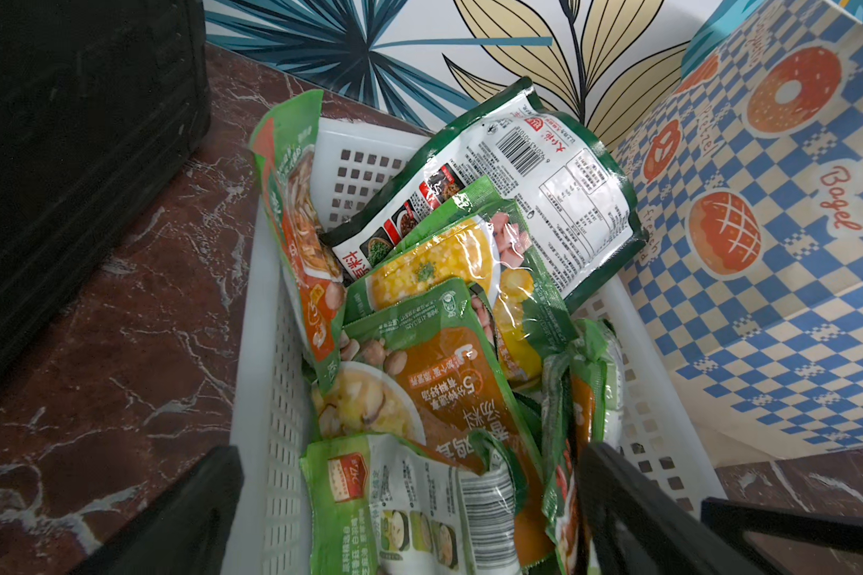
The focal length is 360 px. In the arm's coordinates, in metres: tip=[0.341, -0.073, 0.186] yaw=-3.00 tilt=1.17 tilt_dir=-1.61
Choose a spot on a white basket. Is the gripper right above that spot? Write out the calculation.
White basket: pixel (254, 282)
Going straight down, the gripper lands at: (305, 509)
Gap right in the picture ≈ -0.054 m
Gap up in the picture ≈ 0.079 m
Picture right, in the arm's axes = (cos(yaw), sin(yaw)) = (cos(-3.00), sin(-3.00)) = (-0.990, -0.141)
Picture up, in the arm's axes = (-sin(yaw), cos(yaw)) = (0.141, -0.990)
Move = gap right × picture right + gap up × picture up = -0.054 × (-0.990, -0.141) + 0.079 × (0.141, -0.990) = (0.065, -0.071) m
Target = tip + move = (0.341, -0.073) + (0.065, -0.071) = (0.406, -0.144) m
Length of the move = √(0.065² + (-0.071)²) = 0.096 m
Lined up (within 0.02 m)? 0.096 ≥ 0.02, so no
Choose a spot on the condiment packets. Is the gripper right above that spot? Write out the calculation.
Condiment packets: pixel (450, 282)
Going straight down, the gripper lands at: (305, 509)
Gap right in the picture ≈ 0.063 m
Gap up in the picture ≈ 0.115 m
Picture right, in the arm's axes = (cos(yaw), sin(yaw)) = (cos(-3.00), sin(-3.00)) = (-0.990, -0.141)
Picture up, in the arm's axes = (-sin(yaw), cos(yaw)) = (0.141, -0.990)
Move = gap right × picture right + gap up × picture up = 0.063 × (-0.990, -0.141) + 0.115 × (0.141, -0.990) = (-0.046, -0.123) m
Target = tip + move = (0.341, -0.073) + (-0.046, -0.123) = (0.295, -0.196) m
Length of the move = √((-0.046)² + (-0.123)²) = 0.131 m
Lined up (within 0.02 m)? 0.131 ≥ 0.02, so no
